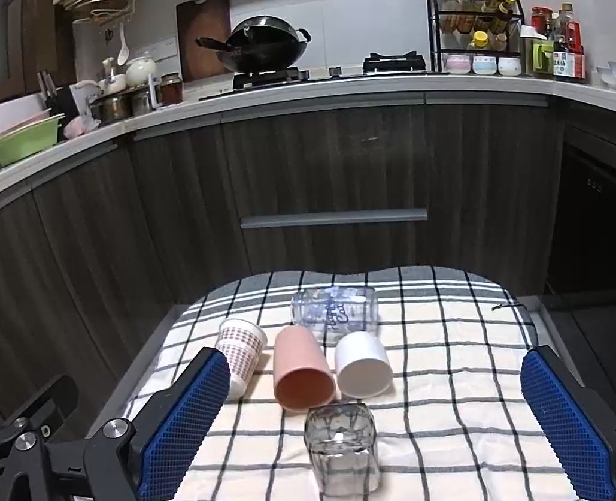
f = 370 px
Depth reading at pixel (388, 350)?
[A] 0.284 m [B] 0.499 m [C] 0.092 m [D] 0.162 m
[B] 0.499 m

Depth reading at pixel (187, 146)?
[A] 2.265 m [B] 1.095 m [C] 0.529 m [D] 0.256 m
[B] 1.095 m

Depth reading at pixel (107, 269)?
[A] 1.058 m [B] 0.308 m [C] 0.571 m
[A] 1.058 m

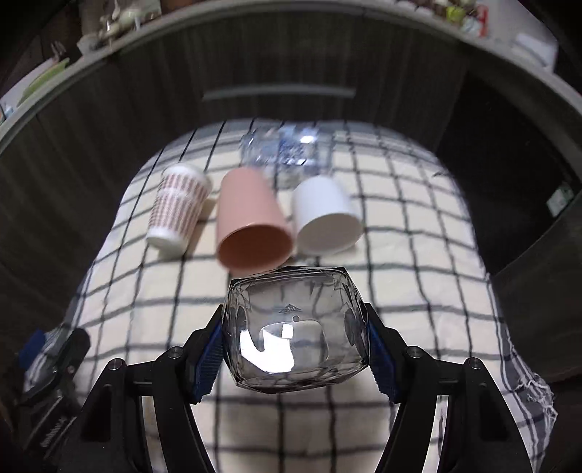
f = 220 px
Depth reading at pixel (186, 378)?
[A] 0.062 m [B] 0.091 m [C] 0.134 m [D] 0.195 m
[A] 0.062 m

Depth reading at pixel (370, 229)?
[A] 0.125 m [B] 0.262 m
[B] 0.262 m

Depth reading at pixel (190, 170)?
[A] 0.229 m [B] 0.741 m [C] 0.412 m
[A] 0.229 m

